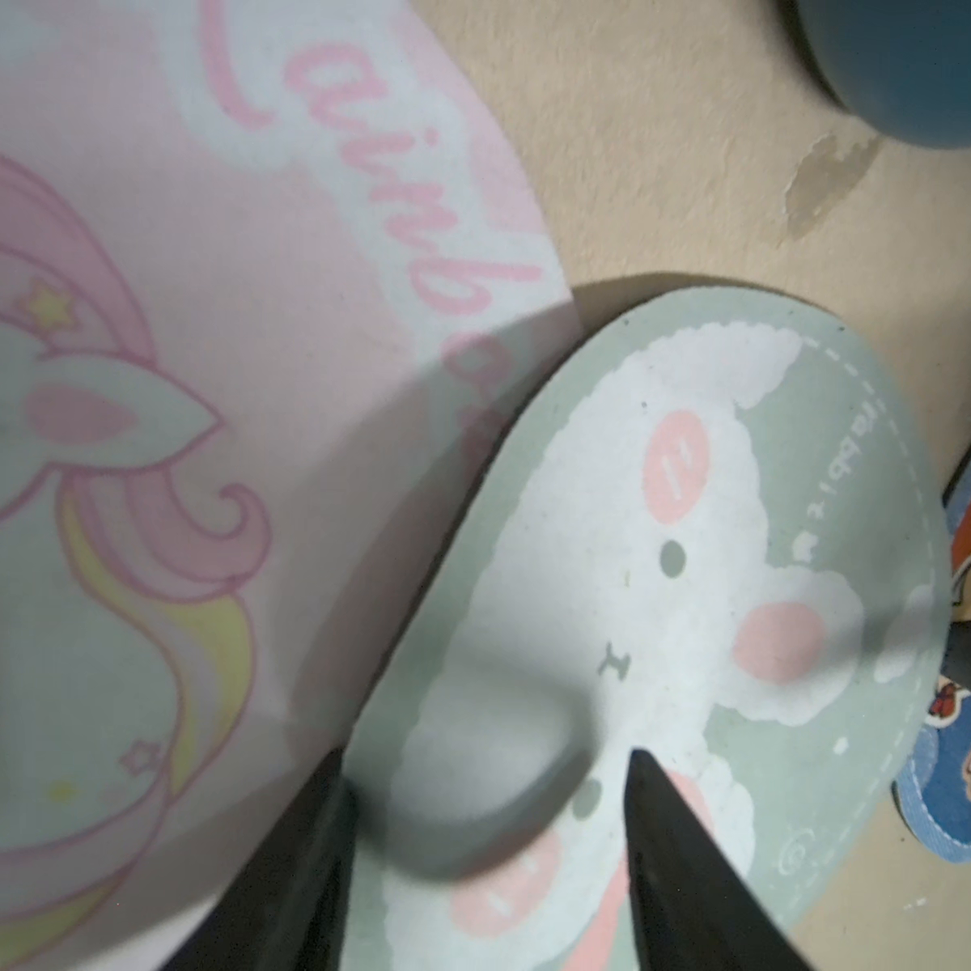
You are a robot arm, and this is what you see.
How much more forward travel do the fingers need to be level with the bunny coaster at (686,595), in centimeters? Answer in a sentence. The forward distance from the fingertips along the tool axis to the bunny coaster at (686,595) is 2.9cm.
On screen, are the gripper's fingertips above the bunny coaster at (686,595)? No.
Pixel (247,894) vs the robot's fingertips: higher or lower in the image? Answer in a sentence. In the image, pixel (247,894) appears lower than the robot's fingertips.
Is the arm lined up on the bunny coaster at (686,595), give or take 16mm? no
